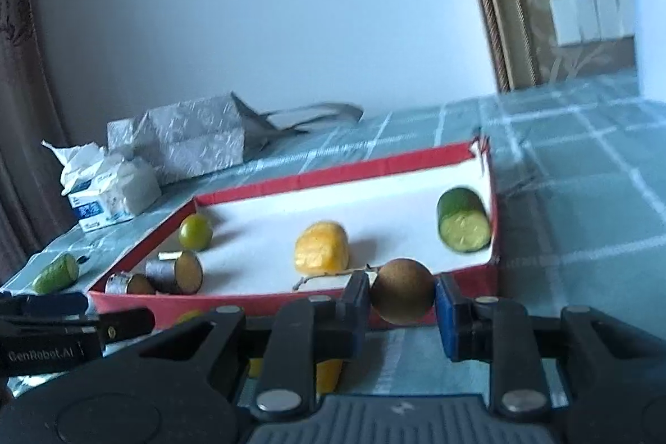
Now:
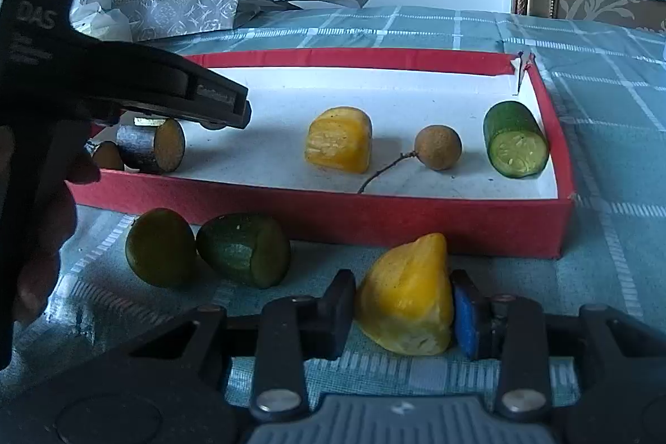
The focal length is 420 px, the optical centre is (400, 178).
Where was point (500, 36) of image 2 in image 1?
[479, 120]
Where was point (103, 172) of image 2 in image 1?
[136, 297]
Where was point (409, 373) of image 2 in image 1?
hidden
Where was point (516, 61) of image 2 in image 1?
[474, 146]
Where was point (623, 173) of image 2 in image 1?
[578, 223]
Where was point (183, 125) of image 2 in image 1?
[199, 255]
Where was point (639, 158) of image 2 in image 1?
[598, 204]
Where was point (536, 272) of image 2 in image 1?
hidden
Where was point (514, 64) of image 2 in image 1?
[473, 149]
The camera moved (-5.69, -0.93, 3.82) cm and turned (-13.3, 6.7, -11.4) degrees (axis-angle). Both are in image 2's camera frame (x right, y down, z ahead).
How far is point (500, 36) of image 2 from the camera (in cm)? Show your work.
Same point in image 1: (479, 120)
Lens distortion: too large to triangulate
Depth ≈ 50.1 cm
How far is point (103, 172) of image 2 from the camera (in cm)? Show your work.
Same point in image 1: (136, 297)
Lens distortion: too large to triangulate
Depth ≈ 18.8 cm
